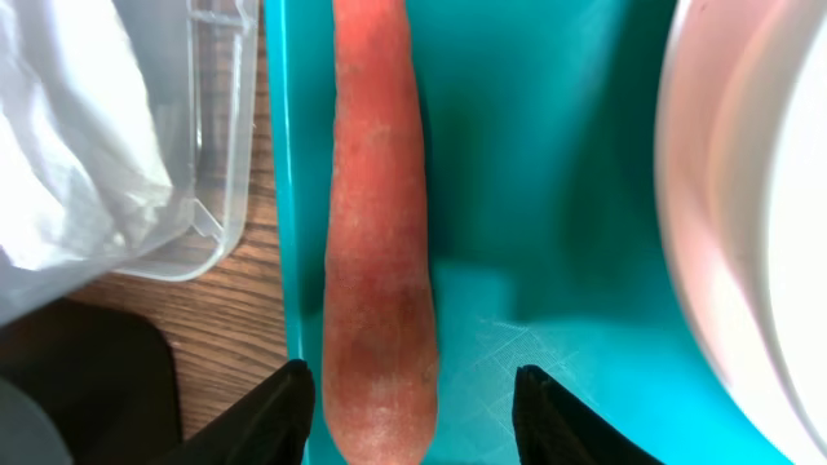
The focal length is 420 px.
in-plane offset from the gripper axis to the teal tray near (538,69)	Right by 0.029 m, up by 0.064 m.
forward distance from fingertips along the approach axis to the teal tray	0.031 m.
